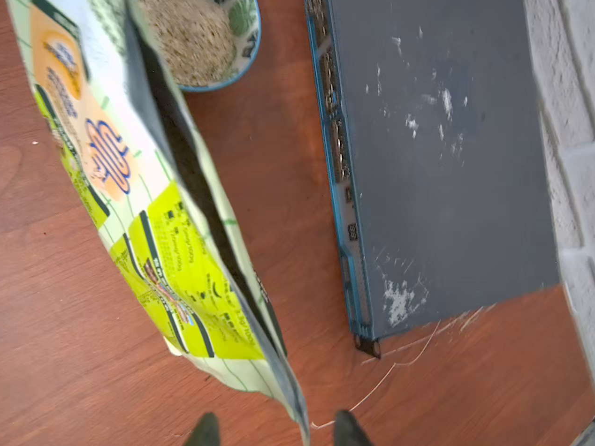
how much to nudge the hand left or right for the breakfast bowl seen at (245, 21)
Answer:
Looks like 3.2 cm left.
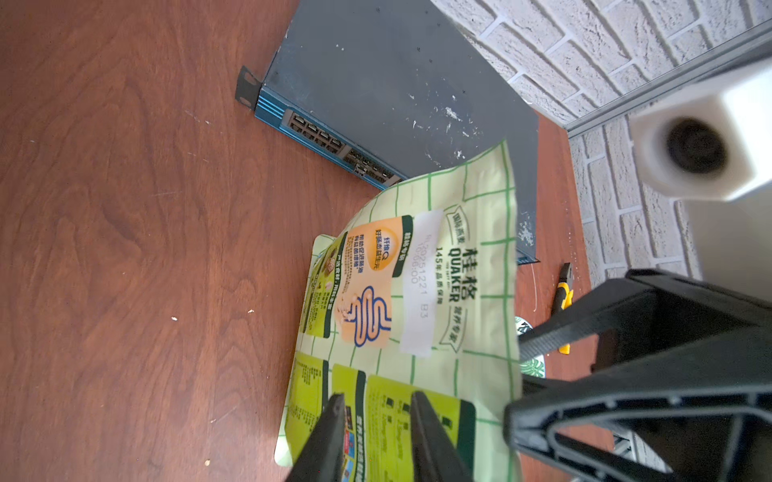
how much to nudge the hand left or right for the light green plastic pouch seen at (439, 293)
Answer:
Looks like 2.9 cm right.
